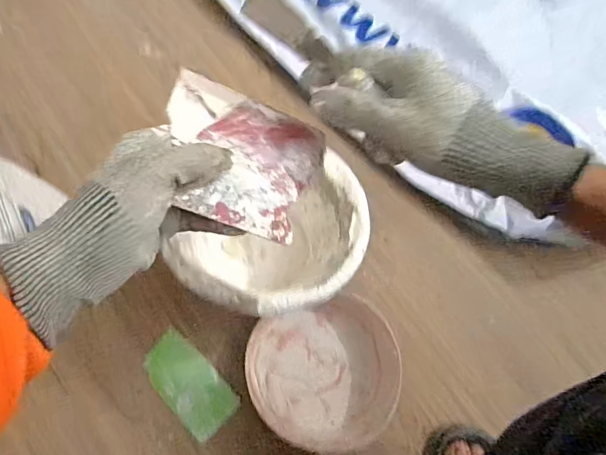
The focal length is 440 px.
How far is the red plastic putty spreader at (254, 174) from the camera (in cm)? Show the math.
Opposite edges: (167, 104), (321, 166)
Physical size ≈ 12.5 cm
Apparent size = √((321 - 167)² + (166 - 104)²) = 166 px
Depth = focal length · physical size / apparent size = 440 · 12.5 / 166 = 33.1 cm
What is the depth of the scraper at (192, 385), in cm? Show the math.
Opposite edges: (156, 343), (223, 425)
Physical size ≈ 15.7 cm
Apparent size = √((223 - 156)² + (425 - 343)²) = 106 px
Depth = focal length · physical size / apparent size = 440 · 15.7 / 106 = 65.2 cm
